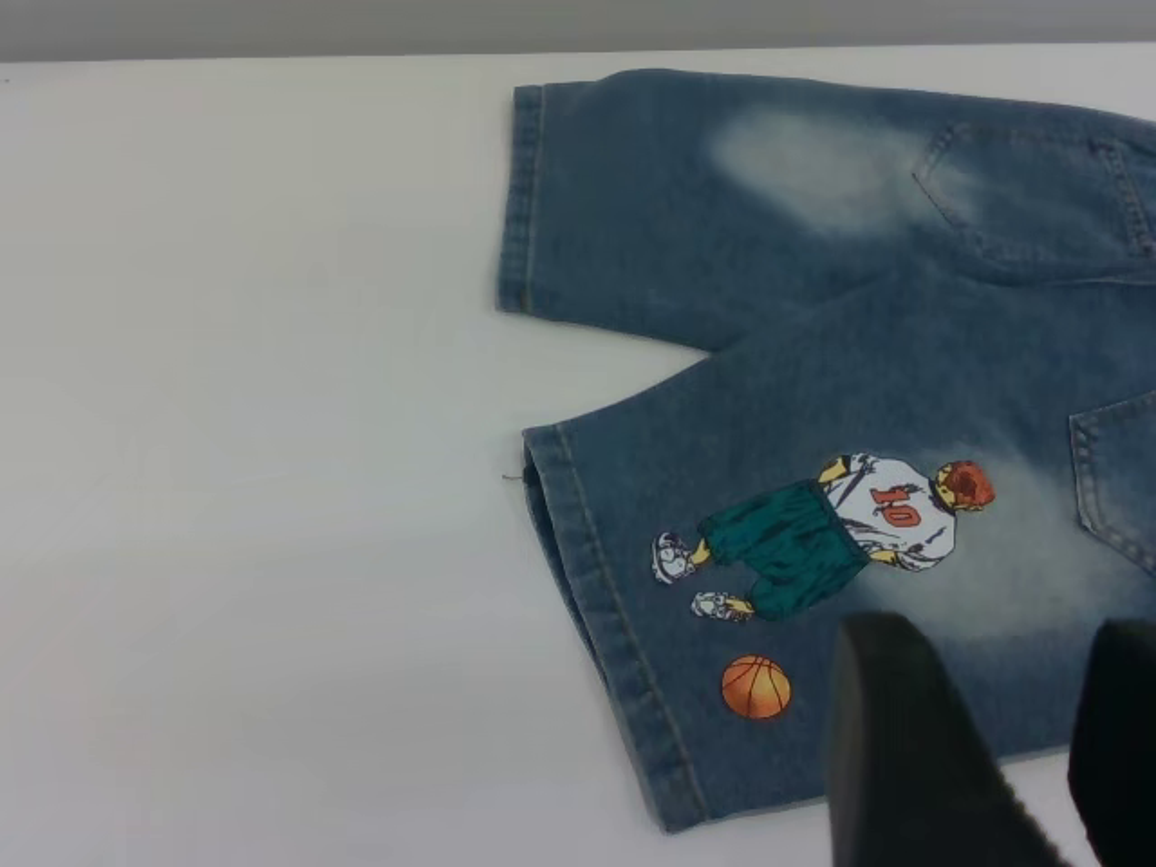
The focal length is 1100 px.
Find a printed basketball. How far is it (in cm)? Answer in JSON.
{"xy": [757, 687], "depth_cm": 45.4}
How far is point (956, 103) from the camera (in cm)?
69.3
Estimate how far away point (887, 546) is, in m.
0.496
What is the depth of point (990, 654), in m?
0.472
